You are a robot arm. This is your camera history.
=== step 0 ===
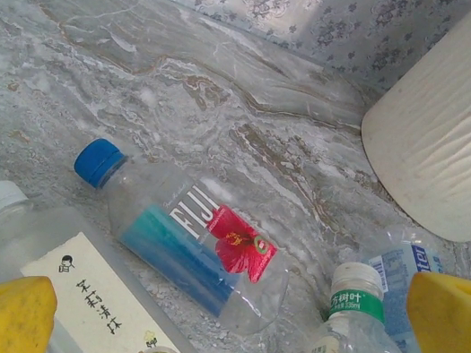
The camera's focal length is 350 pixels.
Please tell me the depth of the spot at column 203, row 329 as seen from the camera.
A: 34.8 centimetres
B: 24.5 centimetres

B

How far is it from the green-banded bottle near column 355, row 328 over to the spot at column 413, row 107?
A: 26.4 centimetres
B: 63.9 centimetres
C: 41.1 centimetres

A

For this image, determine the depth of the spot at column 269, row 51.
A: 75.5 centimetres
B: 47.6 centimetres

B

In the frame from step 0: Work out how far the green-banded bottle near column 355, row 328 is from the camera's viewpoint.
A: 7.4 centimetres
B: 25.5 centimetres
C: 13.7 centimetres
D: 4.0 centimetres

B

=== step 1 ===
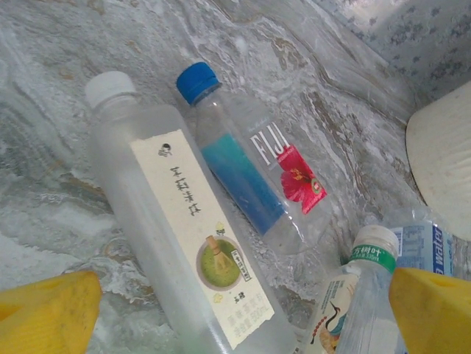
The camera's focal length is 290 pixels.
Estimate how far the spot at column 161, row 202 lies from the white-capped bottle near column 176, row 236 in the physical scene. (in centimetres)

2.0 centimetres.

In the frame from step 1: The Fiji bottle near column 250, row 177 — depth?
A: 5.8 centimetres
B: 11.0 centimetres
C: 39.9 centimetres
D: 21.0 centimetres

D

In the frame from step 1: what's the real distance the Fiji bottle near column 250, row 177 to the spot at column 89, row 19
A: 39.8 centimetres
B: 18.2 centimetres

B

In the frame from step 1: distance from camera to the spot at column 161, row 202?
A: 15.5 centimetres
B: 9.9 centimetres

A

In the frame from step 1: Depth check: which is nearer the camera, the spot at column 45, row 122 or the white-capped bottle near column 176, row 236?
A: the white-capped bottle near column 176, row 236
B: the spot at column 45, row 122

A

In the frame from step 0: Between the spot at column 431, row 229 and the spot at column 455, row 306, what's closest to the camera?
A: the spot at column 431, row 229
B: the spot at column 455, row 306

B

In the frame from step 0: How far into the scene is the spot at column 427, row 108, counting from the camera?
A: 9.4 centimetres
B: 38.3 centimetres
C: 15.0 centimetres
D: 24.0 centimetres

B

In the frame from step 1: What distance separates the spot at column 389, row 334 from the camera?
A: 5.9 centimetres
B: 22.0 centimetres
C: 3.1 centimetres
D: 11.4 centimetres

B

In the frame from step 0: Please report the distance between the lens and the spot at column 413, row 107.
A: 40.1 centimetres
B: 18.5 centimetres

A

